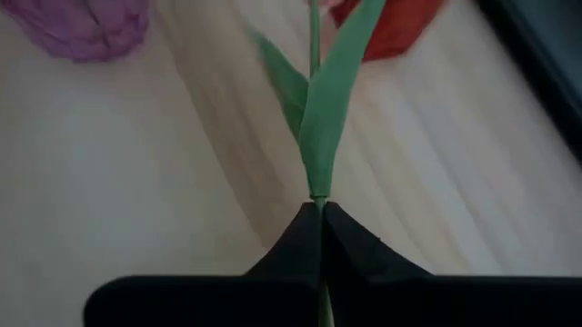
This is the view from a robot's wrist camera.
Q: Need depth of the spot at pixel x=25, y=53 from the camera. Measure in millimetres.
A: The spot at pixel x=25, y=53 is at a depth of 152 millimetres.
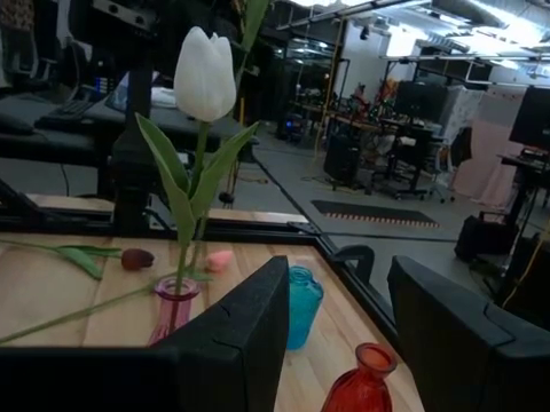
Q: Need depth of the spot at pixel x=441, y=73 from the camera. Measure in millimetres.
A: The spot at pixel x=441, y=73 is at a depth of 4935 millimetres.
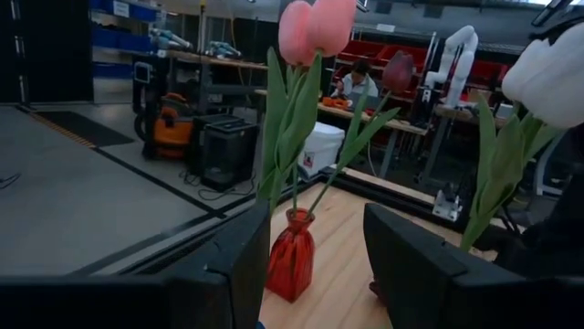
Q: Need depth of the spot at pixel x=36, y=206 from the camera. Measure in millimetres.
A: The spot at pixel x=36, y=206 is at a depth of 1810 millimetres.
